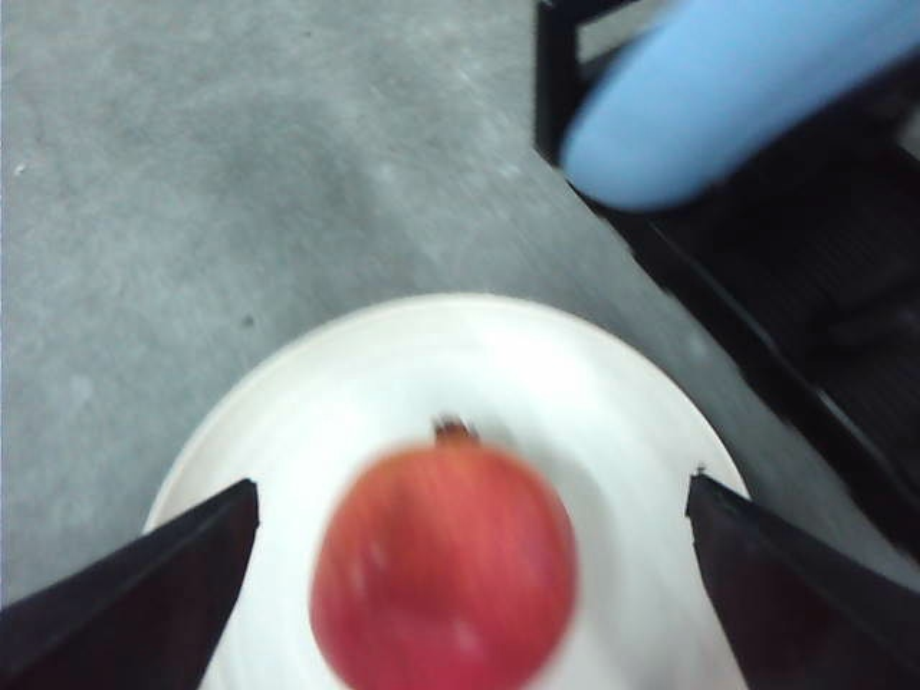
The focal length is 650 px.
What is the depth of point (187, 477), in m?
0.23
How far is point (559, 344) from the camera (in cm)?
24.1
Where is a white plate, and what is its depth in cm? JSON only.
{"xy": [548, 387], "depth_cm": 25.0}
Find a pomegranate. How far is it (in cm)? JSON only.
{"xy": [446, 575], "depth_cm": 15.5}
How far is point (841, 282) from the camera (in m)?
0.24
